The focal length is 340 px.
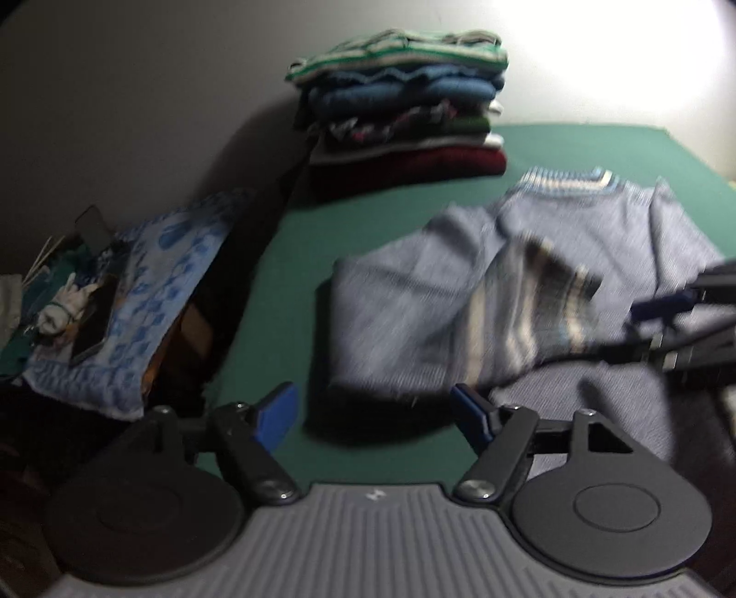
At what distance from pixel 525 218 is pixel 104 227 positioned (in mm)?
648

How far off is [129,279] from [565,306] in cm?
56.8

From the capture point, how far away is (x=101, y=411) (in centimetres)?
28.5

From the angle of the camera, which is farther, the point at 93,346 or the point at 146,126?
the point at 146,126

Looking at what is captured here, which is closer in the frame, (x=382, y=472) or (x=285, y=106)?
(x=382, y=472)

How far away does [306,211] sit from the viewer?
1.395 ft

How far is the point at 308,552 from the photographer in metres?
0.043

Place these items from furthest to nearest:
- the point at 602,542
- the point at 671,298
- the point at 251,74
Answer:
the point at 251,74
the point at 671,298
the point at 602,542

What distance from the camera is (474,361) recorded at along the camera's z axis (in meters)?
0.192

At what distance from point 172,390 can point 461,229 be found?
0.442 meters

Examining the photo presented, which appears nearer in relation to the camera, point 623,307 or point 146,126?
point 623,307

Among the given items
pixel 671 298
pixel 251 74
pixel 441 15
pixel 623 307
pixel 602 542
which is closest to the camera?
pixel 602 542

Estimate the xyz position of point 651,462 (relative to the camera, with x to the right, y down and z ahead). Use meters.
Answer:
(0.064, 0.037, 0.055)

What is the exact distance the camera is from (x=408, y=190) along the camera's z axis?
420 mm

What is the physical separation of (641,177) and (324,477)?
54.7 cm

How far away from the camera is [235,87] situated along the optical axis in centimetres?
49.9

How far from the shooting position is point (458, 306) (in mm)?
256

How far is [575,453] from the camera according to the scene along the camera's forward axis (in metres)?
0.067

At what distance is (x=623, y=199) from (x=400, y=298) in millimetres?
306

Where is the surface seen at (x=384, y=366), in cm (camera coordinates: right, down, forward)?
(0.3, 3.7, 20.4)

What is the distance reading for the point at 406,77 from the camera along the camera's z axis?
13.05 inches

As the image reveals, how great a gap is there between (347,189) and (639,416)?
39.7 cm

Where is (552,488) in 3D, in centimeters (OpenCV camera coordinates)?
(3.5, 3.7, 5.6)
